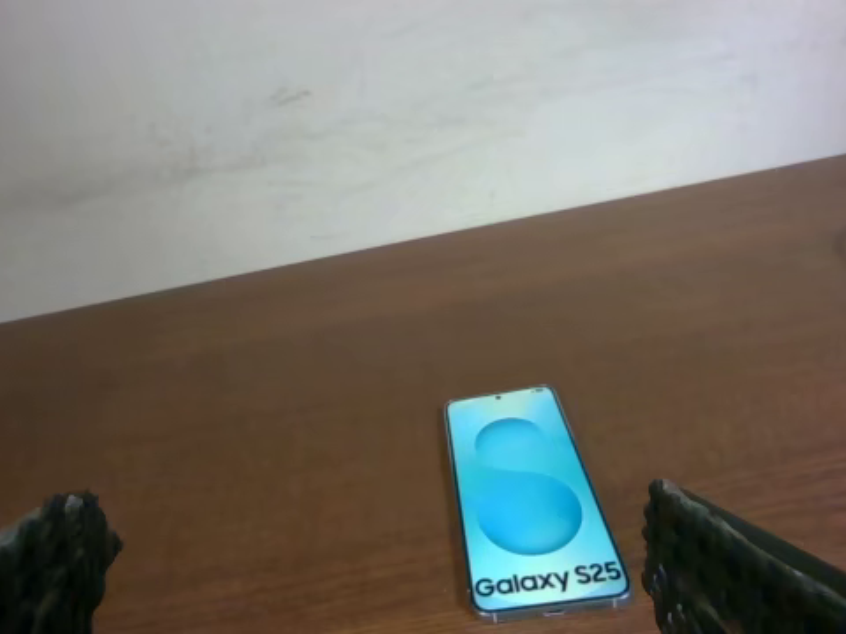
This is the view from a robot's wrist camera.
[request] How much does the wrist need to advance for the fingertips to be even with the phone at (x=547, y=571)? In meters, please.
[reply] 0.110 meters.
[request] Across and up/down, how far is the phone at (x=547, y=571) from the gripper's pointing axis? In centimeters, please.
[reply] 7.5 centimeters right, 14.3 centimeters down.
